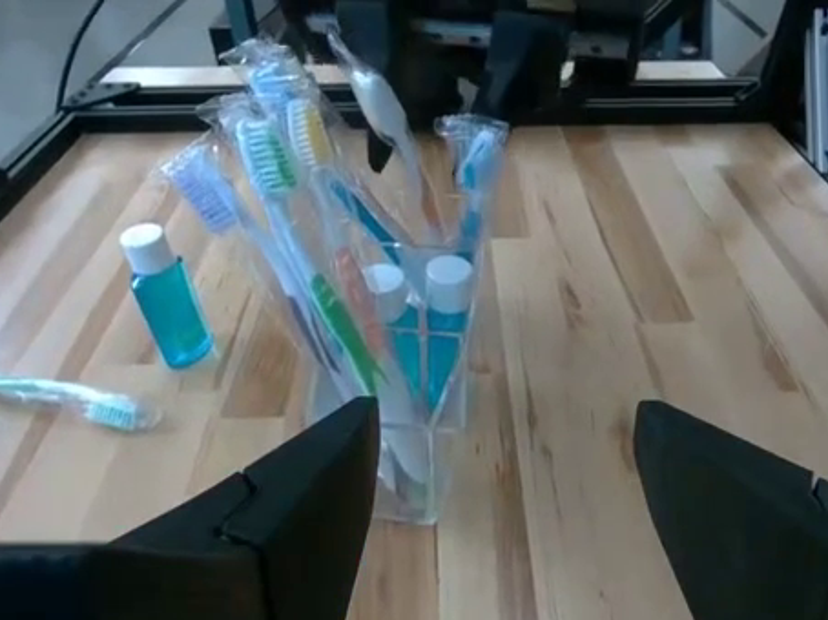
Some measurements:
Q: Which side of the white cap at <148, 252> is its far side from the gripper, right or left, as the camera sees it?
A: left
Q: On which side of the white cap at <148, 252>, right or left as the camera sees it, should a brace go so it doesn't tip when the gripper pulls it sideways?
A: right
